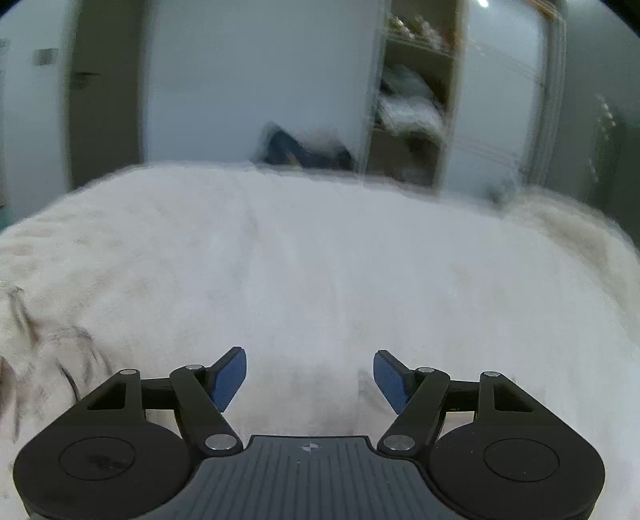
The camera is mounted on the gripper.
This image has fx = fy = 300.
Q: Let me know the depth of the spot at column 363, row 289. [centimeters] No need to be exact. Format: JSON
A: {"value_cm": 40}
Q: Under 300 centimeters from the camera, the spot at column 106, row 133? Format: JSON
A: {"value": true}
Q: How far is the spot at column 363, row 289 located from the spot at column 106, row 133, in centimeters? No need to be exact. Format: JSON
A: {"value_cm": 193}
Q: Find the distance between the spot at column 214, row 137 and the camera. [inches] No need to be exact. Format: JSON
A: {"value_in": 70}
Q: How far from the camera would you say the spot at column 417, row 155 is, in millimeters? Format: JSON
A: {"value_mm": 1562}
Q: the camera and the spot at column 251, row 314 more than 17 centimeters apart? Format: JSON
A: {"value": true}
